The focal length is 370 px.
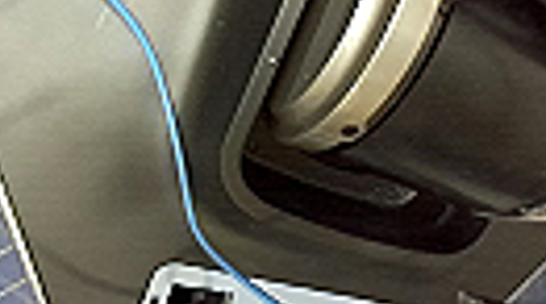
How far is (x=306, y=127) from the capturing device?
0.549ft

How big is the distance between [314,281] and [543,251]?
0.231m

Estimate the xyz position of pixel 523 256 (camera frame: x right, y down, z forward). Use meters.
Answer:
(0.225, 0.094, 0.328)

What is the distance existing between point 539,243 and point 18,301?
2.249 feet

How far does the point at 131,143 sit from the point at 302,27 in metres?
0.111

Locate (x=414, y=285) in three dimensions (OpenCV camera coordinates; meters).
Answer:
(0.115, 0.108, 0.297)

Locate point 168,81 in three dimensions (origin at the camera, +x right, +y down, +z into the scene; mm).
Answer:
(-57, -39, 207)

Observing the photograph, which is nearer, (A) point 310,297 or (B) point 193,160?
(B) point 193,160

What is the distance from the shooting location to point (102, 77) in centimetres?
19.6

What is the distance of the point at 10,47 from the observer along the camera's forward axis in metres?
0.181

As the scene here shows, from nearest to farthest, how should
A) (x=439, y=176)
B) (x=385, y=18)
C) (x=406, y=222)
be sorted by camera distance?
(x=385, y=18), (x=439, y=176), (x=406, y=222)

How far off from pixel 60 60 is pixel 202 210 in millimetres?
109

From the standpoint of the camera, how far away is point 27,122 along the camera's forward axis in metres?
0.189

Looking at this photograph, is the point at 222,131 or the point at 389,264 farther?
the point at 389,264

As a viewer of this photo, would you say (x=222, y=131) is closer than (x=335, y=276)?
Yes

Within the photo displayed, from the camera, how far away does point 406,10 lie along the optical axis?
5.20 inches

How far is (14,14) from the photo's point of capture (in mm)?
179

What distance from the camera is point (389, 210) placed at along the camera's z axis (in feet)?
1.022

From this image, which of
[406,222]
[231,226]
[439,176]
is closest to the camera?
[439,176]

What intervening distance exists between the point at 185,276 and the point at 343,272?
0.115 m

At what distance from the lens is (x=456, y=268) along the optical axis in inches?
12.05

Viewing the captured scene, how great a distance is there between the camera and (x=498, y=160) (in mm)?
174

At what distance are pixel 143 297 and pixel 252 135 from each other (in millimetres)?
126
